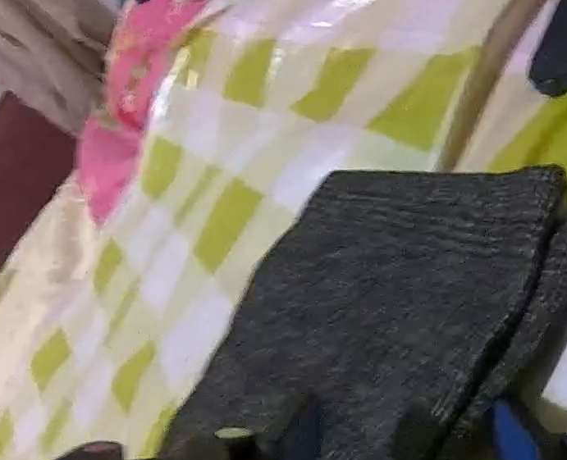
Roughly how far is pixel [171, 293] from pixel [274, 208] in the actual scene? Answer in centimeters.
Approx. 10.2 centimeters
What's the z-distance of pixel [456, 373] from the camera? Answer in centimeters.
Approx. 15.3 centimeters
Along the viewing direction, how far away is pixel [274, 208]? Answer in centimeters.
Approx. 33.5 centimeters
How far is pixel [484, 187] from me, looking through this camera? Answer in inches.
Approx. 7.6 inches
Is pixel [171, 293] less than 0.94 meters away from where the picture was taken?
Yes
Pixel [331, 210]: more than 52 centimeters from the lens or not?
No
